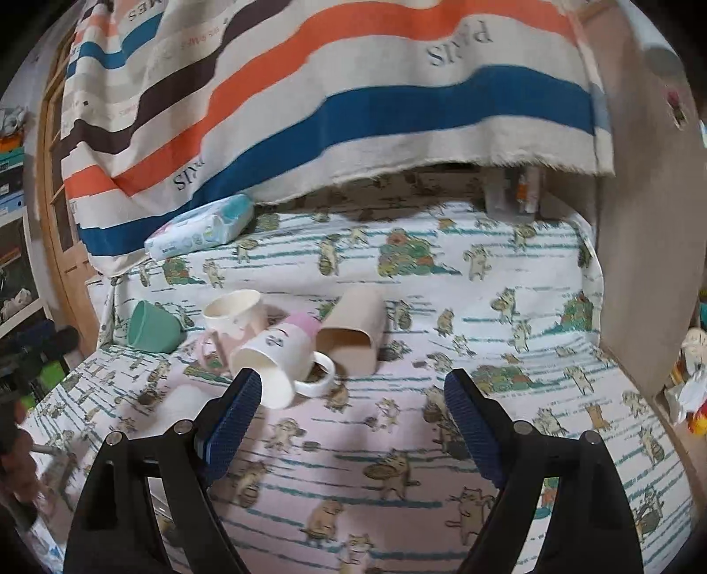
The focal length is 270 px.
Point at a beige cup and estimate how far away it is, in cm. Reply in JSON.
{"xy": [357, 326], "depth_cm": 28.6}
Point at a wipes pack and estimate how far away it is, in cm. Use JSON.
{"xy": [214, 224], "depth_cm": 36.4}
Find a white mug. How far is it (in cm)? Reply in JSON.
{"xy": [283, 355], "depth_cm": 25.3}
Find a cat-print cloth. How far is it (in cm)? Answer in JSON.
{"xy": [362, 479], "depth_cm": 18.4}
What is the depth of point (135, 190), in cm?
39.1
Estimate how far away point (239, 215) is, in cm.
40.7
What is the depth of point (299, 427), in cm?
24.3
